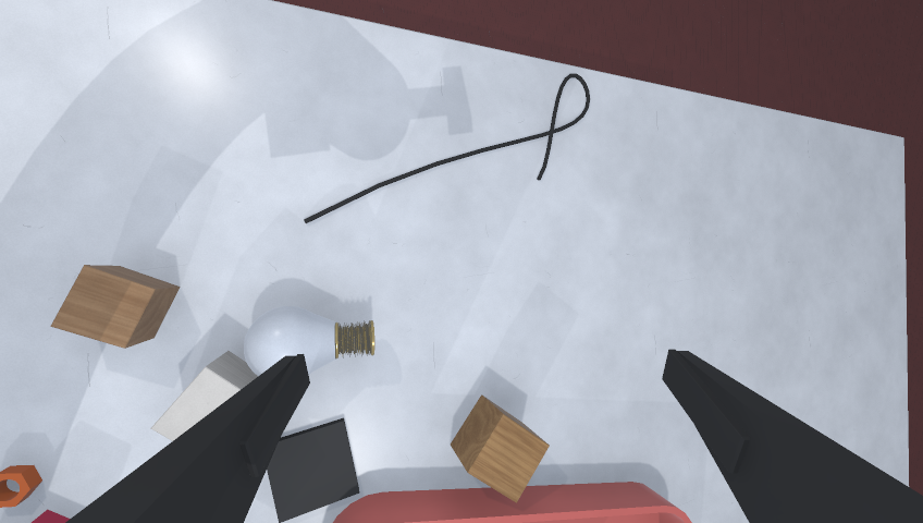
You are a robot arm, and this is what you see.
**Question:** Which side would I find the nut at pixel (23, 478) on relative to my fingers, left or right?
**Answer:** left

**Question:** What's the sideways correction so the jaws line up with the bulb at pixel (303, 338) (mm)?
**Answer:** 107 mm to the left

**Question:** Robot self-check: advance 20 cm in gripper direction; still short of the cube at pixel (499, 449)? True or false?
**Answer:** false

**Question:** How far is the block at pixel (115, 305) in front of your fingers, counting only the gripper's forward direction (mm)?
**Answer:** ~105 mm

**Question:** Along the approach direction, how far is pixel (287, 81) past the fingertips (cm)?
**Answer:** ~22.7 cm

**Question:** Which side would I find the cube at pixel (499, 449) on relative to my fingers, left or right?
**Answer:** right

